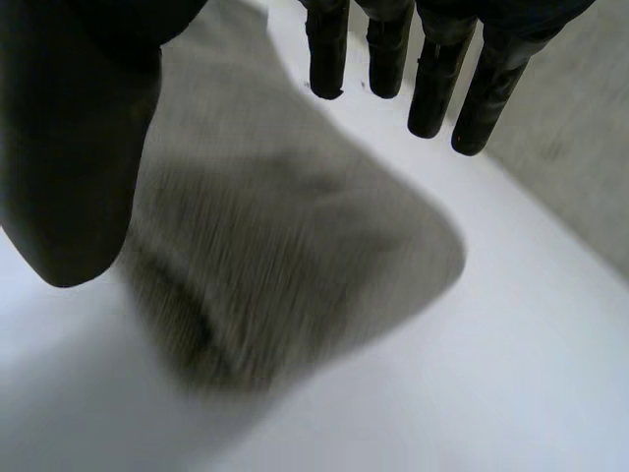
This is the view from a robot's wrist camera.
Let me know the depth of pixel <520, 109>. Roughly is fine. -> 61 cm
If I'm looking through this camera, how far away is pixel <576, 147>? Roughly is fine. -> 57 cm
Measure how far pixel <595, 79> and pixel <576, 147> are from each other. Roughly is fine. -> 10 cm
What's the straight distance from pixel <511, 239> over to pixel <509, 170>? Roughly is fine. -> 19 cm
the depth at pixel <513, 157>? Roughly is fine. -> 63 cm
Say whether pixel <511, 239> sits closer to the lens than pixel <509, 170> does. -> yes
